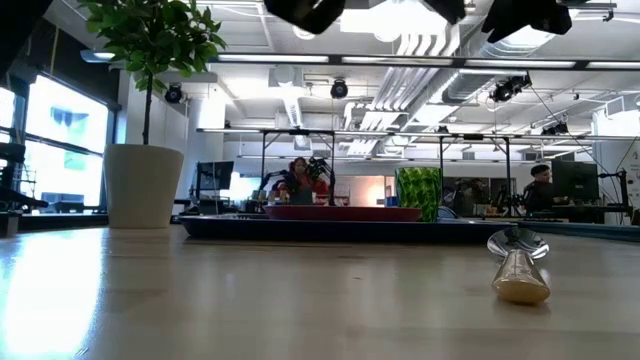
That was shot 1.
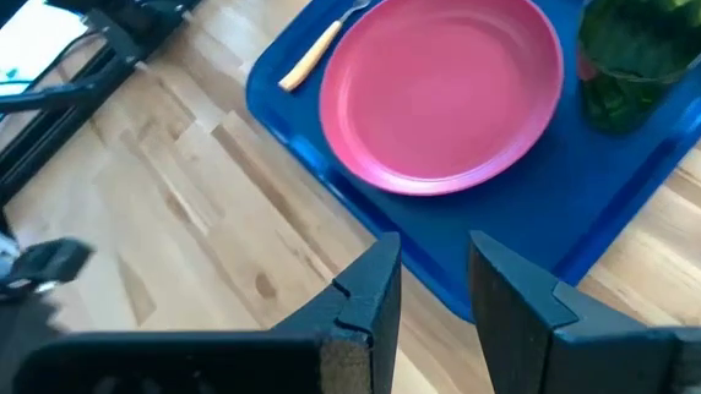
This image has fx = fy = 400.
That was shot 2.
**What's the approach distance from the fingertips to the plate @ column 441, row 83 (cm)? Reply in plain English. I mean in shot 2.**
Ignoring sideways offset, the plate @ column 441, row 83 is ahead of the fingertips along the tool axis by 34.8 cm.

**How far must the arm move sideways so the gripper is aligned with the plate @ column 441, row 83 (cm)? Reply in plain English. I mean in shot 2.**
The lateral shift required before the jaws line up with the plate @ column 441, row 83 is 3.4 cm to the right.

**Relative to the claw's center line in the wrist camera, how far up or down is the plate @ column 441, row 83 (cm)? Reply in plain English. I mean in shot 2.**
From the hand camera's perspective, the plate @ column 441, row 83 is offset from the gripper centerline by 0.2 cm up.

